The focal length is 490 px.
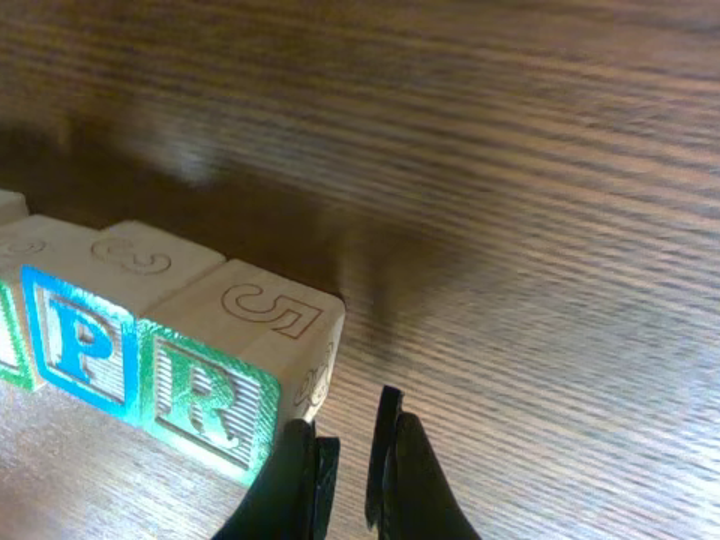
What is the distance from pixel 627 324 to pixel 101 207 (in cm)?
12.1

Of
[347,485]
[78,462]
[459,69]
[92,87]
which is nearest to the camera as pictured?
[459,69]

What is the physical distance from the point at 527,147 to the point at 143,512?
0.579ft

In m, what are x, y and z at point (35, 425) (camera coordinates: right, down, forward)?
(-0.124, 0.059, 0.175)

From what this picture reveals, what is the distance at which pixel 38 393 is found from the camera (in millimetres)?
166

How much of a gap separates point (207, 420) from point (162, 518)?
106mm

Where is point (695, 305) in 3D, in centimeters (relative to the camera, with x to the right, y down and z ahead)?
(5.5, 0.6, 8.4)

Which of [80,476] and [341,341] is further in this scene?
[80,476]

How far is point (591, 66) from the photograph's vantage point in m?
0.076

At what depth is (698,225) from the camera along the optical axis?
8.0cm

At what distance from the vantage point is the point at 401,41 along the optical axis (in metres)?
0.083

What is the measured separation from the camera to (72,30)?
10.4 cm

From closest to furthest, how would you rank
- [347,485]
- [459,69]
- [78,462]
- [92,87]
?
[459,69]
[92,87]
[347,485]
[78,462]

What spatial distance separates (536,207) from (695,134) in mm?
24

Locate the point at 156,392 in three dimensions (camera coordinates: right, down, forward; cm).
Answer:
(-4.0, 2.4, 9.3)

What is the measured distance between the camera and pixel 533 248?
0.089m

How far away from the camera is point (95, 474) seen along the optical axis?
0.173 meters

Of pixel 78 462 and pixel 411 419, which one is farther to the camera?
pixel 78 462

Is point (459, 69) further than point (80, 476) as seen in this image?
No

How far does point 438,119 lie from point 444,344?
4.5 cm

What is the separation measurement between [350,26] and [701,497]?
109mm

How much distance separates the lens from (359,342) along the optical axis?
11.0cm

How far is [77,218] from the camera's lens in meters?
0.126
